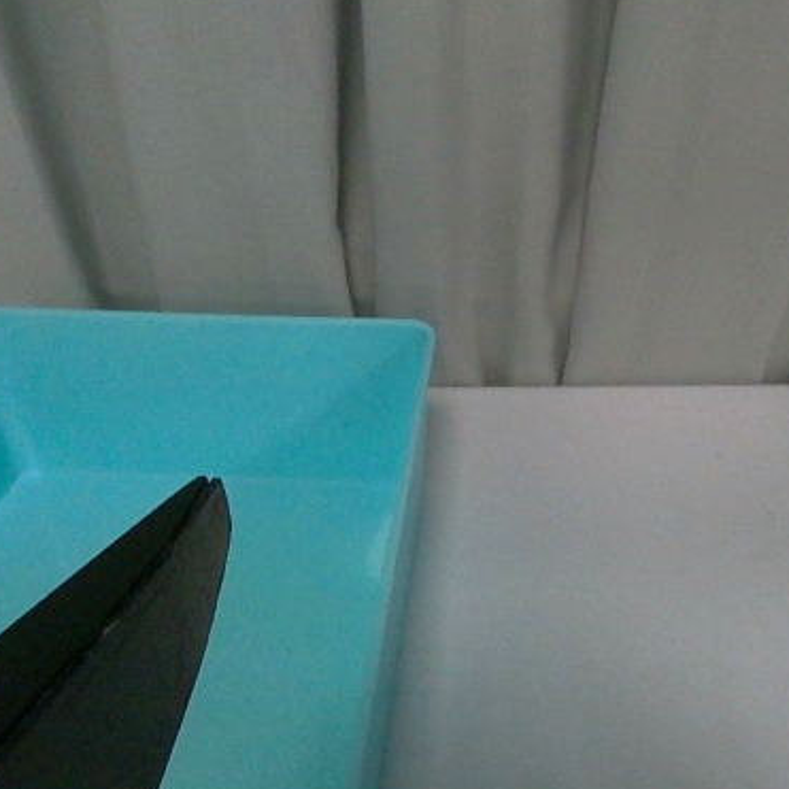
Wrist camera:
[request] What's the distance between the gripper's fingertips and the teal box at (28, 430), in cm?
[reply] Distance is 44.2 cm.
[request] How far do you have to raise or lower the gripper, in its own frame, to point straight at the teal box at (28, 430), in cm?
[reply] The gripper should go 22.0 cm down.
